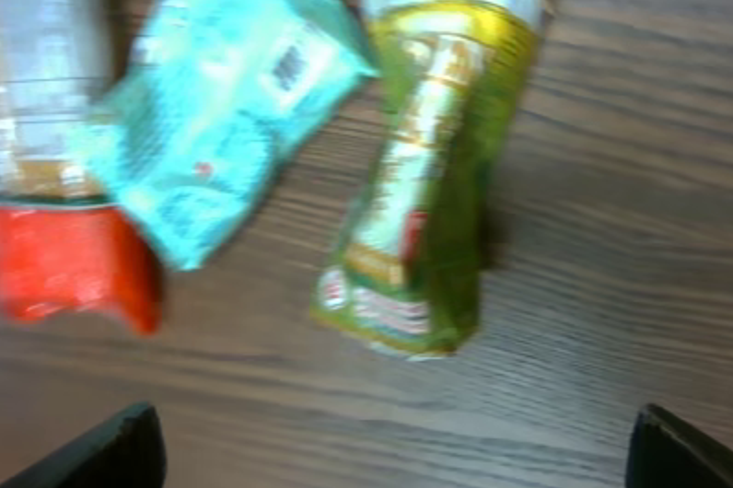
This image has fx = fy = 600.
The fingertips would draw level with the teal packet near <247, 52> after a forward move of 0.148 m.
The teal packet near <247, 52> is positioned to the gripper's left.
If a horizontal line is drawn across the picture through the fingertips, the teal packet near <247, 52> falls above it.
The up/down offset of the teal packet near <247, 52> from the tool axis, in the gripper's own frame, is 0.036 m up.
